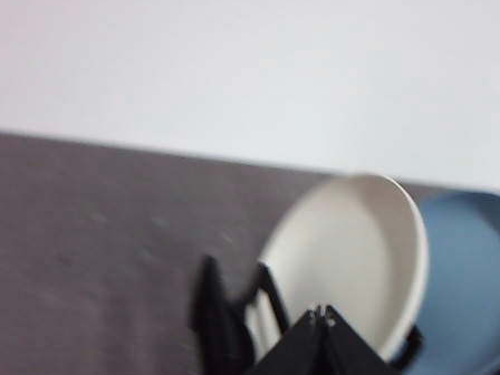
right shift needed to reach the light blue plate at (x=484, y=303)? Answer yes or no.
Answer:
Yes
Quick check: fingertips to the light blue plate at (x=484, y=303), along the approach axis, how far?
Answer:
29.3 cm
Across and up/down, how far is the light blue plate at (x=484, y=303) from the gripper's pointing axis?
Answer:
14.9 cm to the right, 16.1 cm down
